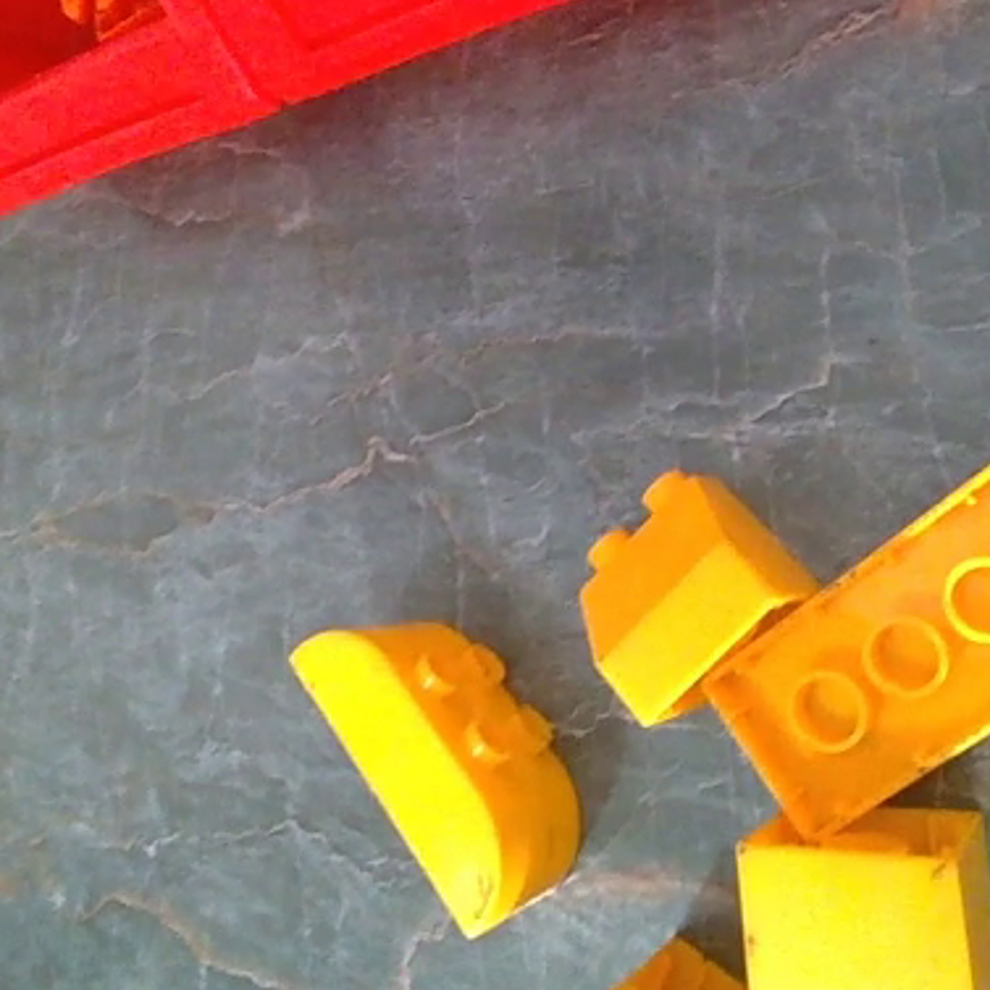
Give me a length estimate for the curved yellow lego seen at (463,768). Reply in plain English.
That's around 5.7 cm.
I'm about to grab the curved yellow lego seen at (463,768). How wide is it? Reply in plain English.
The curved yellow lego seen at (463,768): about 3.2 cm.
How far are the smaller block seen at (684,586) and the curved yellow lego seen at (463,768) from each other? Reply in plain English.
They're about 5.4 cm apart.
